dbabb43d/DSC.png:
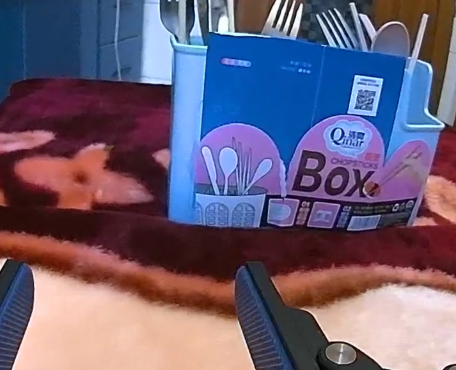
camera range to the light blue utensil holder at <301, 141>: 0.248 m
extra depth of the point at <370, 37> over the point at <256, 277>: 0.171 m
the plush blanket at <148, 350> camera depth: 0.173 m
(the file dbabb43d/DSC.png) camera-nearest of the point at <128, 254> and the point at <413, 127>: the point at <128, 254>
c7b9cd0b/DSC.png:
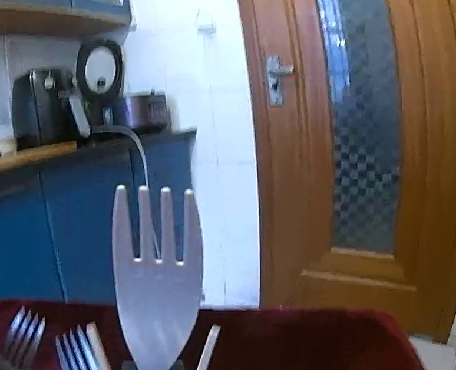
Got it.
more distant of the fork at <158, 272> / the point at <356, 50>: the point at <356, 50>
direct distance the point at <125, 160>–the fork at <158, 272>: 1.086 m
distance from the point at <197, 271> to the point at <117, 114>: 1.329 m
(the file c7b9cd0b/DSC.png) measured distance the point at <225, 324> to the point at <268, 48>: 1.143 m
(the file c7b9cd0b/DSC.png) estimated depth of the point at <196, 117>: 1.503 m
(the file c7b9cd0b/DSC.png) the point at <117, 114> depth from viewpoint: 1.335 m
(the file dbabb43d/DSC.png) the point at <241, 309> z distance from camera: 0.118 m
